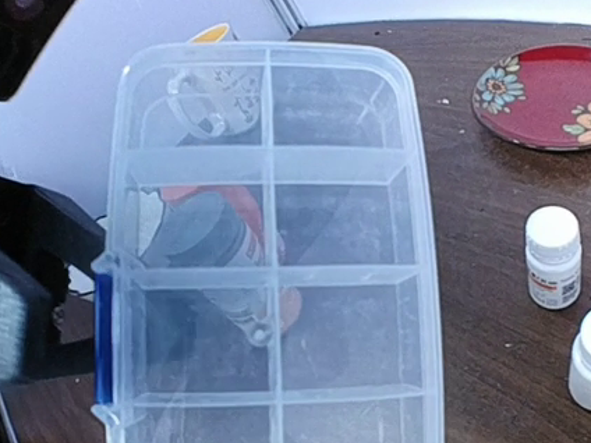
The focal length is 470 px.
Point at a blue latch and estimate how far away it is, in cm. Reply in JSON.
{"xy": [103, 343], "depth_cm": 8.3}
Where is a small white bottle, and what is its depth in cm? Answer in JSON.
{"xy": [552, 255], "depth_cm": 21.6}
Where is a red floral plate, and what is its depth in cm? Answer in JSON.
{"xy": [559, 95], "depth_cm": 33.0}
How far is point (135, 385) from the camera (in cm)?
8.3
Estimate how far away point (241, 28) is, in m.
0.70
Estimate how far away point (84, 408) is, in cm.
40.7
